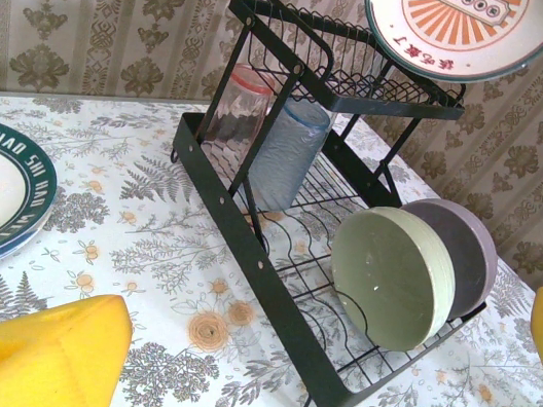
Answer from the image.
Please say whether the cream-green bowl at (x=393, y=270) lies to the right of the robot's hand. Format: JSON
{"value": true}
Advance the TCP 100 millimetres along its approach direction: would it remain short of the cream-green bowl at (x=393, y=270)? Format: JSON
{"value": true}
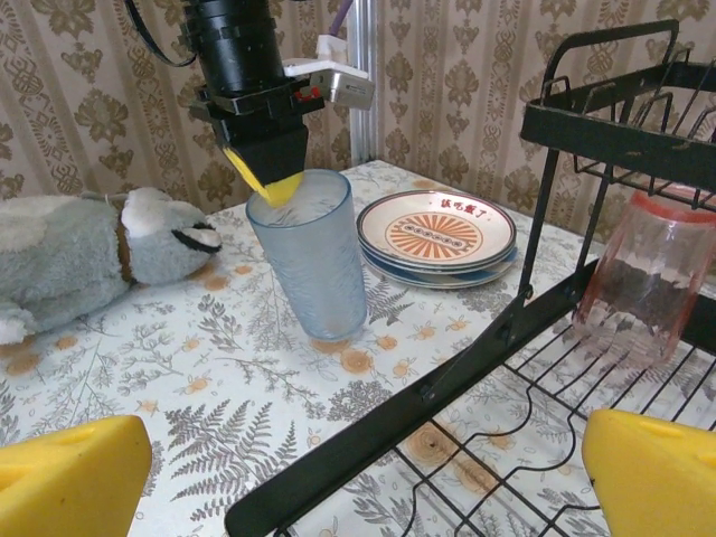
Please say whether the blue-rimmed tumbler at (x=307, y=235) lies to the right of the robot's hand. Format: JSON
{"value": false}
